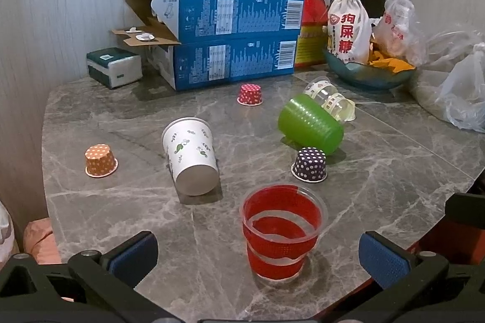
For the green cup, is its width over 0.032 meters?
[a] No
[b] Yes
b
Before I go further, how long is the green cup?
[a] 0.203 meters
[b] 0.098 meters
b
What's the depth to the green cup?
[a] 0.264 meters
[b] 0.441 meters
b
